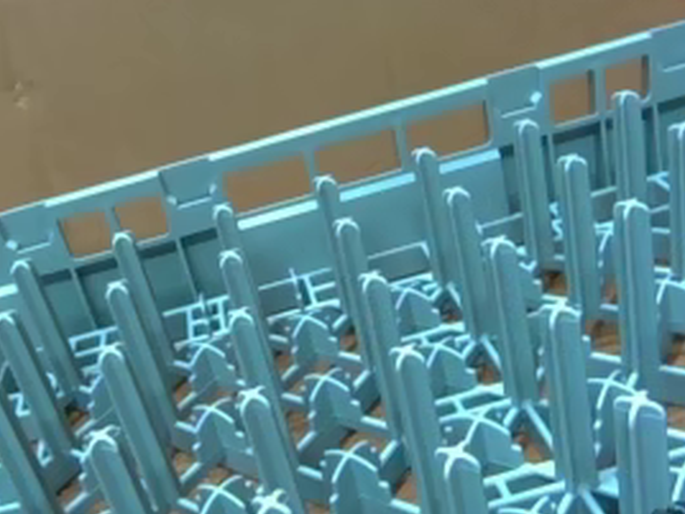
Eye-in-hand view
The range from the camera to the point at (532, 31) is 594 mm.
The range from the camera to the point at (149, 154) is 594 mm.
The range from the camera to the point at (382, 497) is 314 mm.
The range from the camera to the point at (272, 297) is 462 mm.
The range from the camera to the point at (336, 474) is 314 mm.
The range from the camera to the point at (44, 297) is 430 mm.
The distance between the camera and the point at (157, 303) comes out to 457 mm.
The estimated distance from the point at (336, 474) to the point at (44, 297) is 204 mm.
